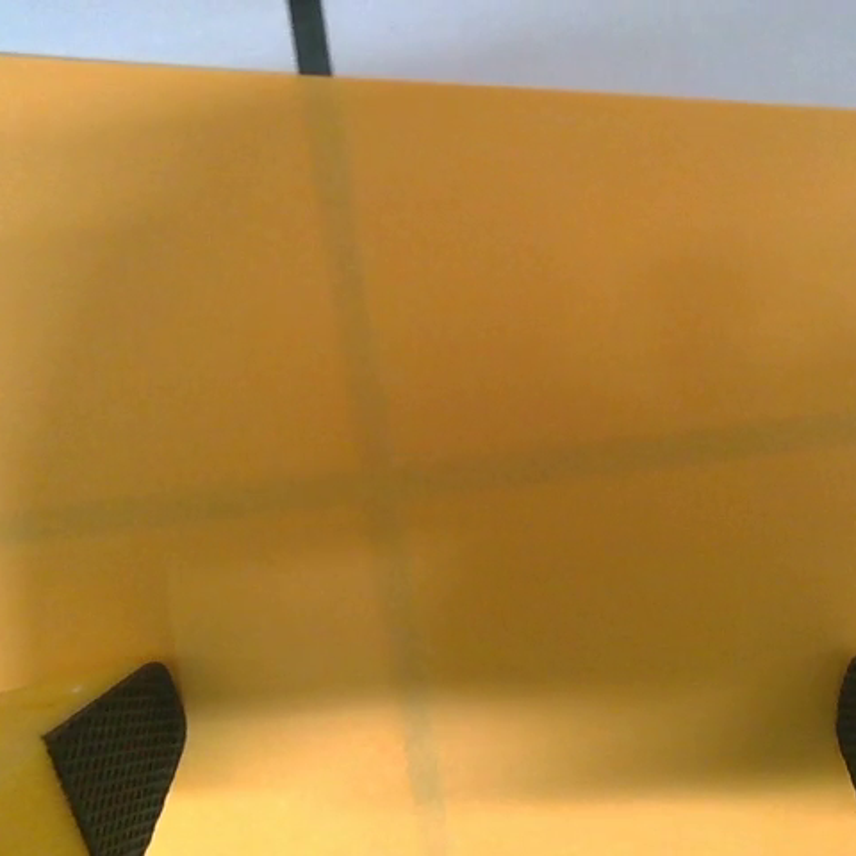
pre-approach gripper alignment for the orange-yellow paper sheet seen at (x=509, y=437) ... right 0.0 inches; up 1.3 inches
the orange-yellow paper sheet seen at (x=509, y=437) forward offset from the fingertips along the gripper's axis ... 0.4 inches
